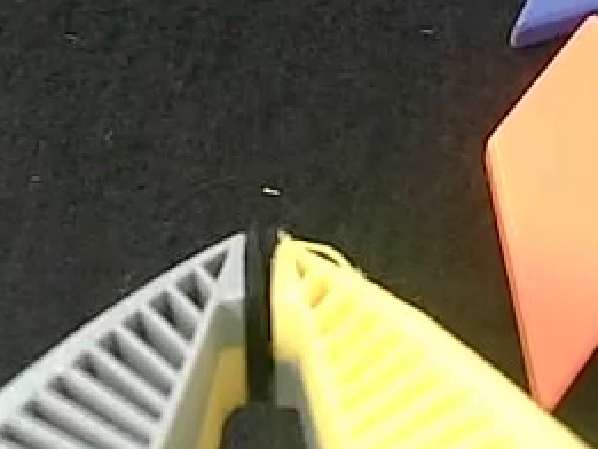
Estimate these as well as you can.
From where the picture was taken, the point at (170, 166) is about 19 centimeters away.
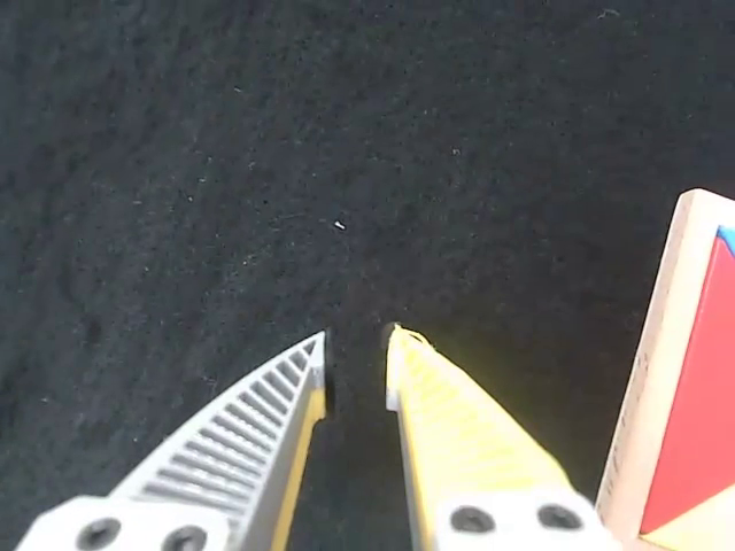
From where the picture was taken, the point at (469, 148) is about 17 centimeters away.
